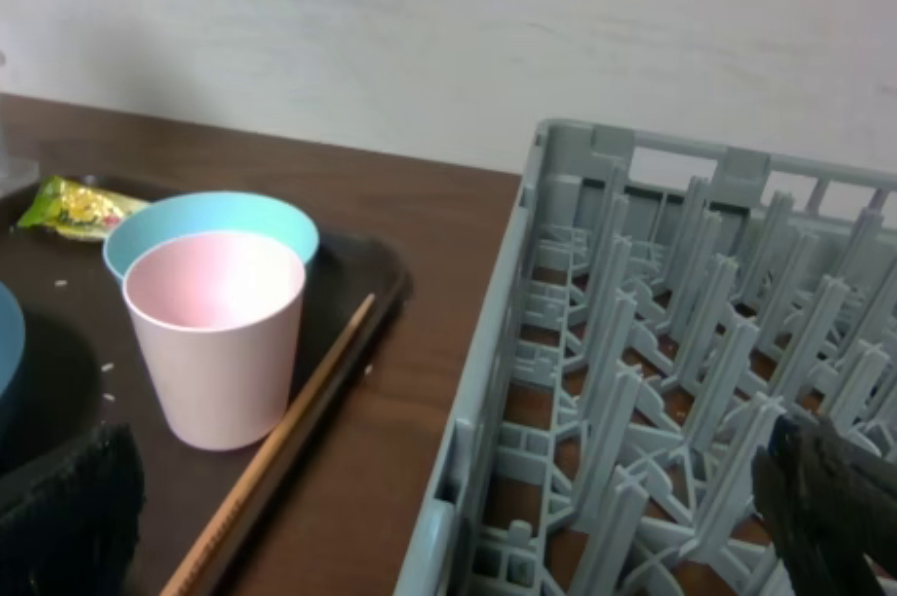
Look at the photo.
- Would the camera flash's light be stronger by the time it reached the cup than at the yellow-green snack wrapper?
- yes
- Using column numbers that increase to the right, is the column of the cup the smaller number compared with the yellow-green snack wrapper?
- no
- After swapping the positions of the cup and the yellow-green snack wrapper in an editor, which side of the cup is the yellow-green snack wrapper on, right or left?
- right
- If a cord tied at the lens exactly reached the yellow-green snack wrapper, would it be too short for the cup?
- no
